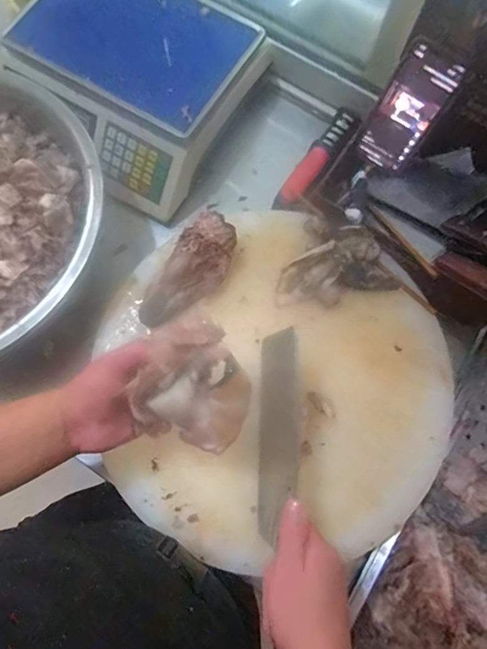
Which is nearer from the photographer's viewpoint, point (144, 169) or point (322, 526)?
point (322, 526)

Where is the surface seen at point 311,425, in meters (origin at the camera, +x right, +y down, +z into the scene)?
(0.083, 0.123, 0.489)

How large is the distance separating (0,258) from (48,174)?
0.125 meters

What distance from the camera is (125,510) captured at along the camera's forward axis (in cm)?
39.7

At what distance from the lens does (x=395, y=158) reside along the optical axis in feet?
1.868

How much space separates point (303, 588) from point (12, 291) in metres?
0.449

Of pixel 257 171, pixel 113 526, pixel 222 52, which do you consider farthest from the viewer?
pixel 257 171

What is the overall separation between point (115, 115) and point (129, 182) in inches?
3.56

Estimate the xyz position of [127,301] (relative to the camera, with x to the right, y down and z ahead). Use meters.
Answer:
(-0.155, -0.030, 0.536)

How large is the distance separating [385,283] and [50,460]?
43.2cm

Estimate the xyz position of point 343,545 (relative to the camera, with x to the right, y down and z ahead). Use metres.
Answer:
(0.113, 0.249, 0.451)

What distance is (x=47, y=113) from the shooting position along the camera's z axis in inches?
22.22

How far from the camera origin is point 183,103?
1.803 feet

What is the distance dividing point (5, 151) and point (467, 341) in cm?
69.4

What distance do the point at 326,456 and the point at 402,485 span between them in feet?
0.313

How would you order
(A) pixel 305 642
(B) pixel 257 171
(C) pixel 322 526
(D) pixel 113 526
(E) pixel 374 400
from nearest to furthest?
(A) pixel 305 642 → (D) pixel 113 526 → (C) pixel 322 526 → (E) pixel 374 400 → (B) pixel 257 171

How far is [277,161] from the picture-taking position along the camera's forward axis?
2.186 feet

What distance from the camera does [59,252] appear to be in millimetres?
514

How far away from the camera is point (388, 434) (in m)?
0.489

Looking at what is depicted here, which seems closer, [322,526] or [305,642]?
[305,642]

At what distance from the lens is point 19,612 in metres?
0.333

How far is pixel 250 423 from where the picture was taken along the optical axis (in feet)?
1.611

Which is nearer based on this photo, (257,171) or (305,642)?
(305,642)
